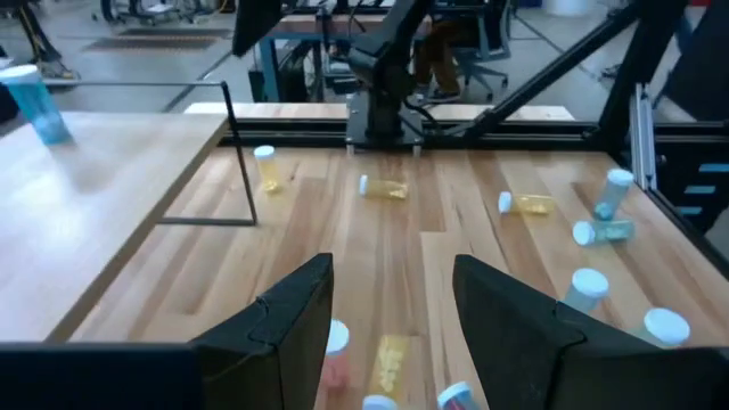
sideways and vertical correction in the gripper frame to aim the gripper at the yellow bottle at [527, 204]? 193 millimeters right, 100 millimeters down.
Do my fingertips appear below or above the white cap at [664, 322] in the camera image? Above.
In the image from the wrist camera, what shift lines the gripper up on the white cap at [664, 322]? 210 millimeters right, 117 millimeters down.
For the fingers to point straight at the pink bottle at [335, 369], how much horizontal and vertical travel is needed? 35 millimeters left, 163 millimeters down.
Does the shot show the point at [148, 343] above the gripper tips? No.
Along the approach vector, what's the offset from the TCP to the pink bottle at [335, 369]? Roughly 132 millimeters.
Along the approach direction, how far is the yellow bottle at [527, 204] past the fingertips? Roughly 344 millimeters.
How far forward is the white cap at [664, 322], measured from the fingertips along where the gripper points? Roughly 129 millimeters.
